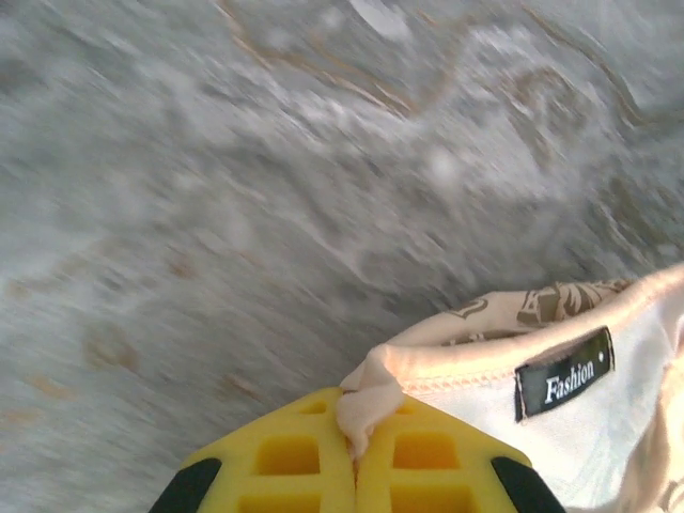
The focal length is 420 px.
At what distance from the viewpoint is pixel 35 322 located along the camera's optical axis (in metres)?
0.12

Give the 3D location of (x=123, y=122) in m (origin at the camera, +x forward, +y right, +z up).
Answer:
(0.131, -0.071, 0.042)

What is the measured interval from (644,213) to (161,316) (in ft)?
0.81

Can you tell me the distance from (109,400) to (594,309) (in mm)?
162

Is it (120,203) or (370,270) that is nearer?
(120,203)

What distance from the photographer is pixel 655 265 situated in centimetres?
23.4

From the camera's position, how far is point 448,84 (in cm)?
17.7

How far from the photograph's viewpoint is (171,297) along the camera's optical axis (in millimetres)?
138

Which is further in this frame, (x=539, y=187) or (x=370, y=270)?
(x=539, y=187)

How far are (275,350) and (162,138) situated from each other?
0.08 meters

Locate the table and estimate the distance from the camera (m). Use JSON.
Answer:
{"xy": [268, 160], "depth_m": 0.149}

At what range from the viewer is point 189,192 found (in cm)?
13.9

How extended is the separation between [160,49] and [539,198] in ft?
0.56

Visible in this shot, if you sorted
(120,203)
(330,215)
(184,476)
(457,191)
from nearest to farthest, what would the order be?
(184,476), (120,203), (330,215), (457,191)

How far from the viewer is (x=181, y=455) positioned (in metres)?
0.14

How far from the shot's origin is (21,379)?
0.402 feet

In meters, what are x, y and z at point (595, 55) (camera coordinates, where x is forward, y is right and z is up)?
(0.211, 0.127, 0.103)

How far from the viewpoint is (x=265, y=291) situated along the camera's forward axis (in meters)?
0.15

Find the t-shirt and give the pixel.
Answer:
(481, 342)
